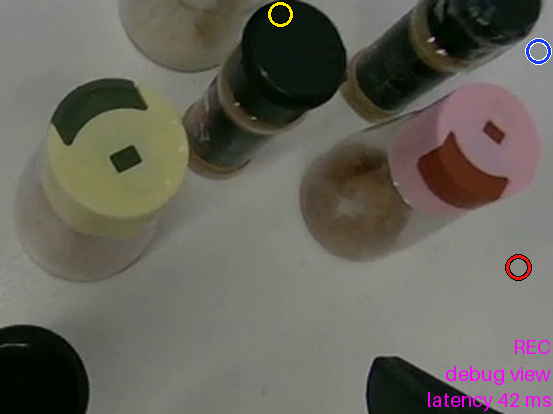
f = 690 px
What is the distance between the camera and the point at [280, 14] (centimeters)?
Estimated at 25.3 cm.
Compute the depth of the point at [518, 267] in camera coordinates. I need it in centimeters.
The depth is 40.0 cm.
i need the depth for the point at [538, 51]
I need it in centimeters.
Its depth is about 43.9 cm.
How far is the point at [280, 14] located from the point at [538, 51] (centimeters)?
It comes to 24.1 cm.
